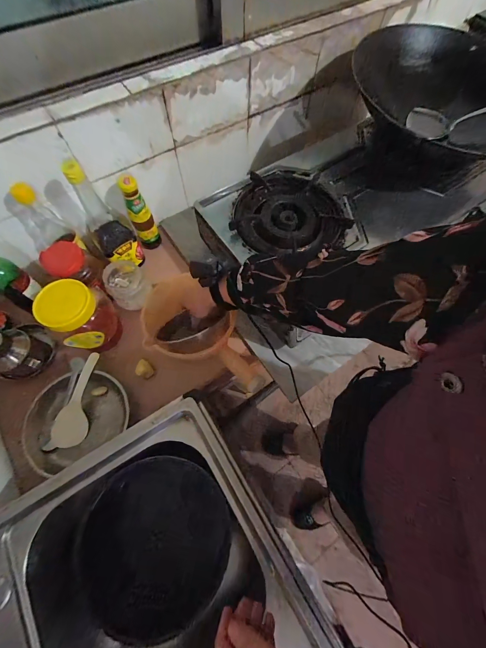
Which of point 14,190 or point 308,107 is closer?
point 14,190

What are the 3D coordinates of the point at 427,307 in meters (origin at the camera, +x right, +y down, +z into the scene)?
(0.130, -0.012, 0.188)

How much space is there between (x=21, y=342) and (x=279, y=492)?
970mm

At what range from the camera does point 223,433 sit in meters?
1.069

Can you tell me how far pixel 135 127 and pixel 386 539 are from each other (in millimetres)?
735

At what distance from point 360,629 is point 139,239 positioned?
1241 millimetres

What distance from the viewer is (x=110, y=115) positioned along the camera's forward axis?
48.1 cm

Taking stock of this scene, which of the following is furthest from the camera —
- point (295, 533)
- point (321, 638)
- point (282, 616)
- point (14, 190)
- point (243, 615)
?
point (295, 533)

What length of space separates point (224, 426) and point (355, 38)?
1218mm

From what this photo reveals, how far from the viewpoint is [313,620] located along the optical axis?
1.167 feet

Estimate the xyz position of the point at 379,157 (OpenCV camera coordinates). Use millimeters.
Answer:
(308, -376, 603)

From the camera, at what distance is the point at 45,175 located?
0.492 metres

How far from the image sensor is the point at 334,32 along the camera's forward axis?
585 millimetres

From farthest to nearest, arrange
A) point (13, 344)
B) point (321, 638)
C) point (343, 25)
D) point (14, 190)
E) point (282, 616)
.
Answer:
point (343, 25)
point (13, 344)
point (14, 190)
point (282, 616)
point (321, 638)

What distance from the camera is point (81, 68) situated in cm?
54.4

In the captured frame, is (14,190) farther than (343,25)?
No

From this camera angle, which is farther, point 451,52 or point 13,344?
point 451,52

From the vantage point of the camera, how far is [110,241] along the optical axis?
583mm

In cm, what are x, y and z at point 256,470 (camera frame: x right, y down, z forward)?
(5.2, 57.7, 104.9)

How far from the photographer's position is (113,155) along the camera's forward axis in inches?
20.88

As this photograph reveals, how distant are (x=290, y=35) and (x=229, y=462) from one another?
844 mm

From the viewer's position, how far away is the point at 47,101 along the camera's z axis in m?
0.461

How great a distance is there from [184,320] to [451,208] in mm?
624
